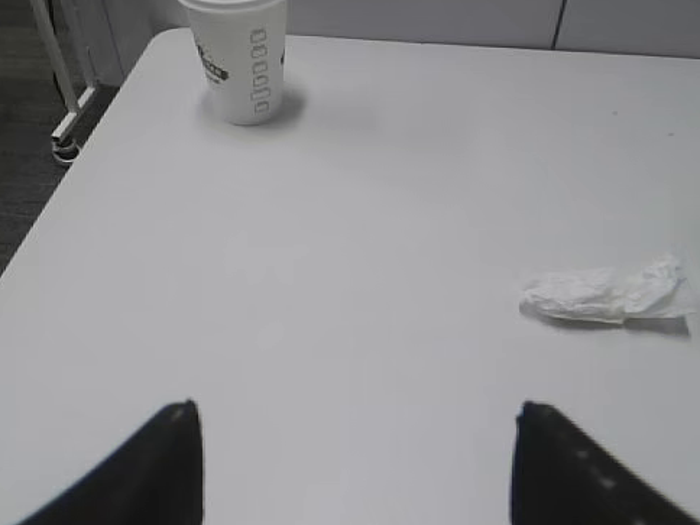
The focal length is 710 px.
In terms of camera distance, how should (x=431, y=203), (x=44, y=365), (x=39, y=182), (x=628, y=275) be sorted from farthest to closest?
(x=39, y=182) → (x=431, y=203) → (x=628, y=275) → (x=44, y=365)

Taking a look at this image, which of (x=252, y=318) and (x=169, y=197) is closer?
(x=252, y=318)

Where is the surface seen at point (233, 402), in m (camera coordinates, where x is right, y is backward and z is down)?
(-0.067, -0.407, 0.081)

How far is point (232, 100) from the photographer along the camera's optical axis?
58.3 centimetres

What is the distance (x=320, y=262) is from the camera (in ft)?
1.599

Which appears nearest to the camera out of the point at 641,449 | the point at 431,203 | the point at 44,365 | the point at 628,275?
the point at 641,449

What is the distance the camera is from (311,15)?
0.698m

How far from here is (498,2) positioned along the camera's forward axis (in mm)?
671

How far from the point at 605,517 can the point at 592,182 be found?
50.2 cm

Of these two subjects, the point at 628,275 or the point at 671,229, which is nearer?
the point at 628,275

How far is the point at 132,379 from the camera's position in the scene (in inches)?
16.44

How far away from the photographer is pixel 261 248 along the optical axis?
0.497 m

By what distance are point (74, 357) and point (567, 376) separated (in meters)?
0.296

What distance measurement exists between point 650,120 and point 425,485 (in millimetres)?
399

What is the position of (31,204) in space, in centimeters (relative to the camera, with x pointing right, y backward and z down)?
(-73.4, -163.7, -13.3)

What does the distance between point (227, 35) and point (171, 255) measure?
17.4 cm

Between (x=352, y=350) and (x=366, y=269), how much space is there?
7.0 centimetres

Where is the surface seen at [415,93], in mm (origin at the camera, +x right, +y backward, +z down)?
(59, -638, -152)

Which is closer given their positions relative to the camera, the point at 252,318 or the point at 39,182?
the point at 252,318

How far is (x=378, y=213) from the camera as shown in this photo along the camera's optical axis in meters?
0.524

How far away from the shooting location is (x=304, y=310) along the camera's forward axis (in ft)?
1.499

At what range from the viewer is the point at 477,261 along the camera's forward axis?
491 millimetres

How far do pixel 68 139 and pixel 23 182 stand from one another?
0.511 feet
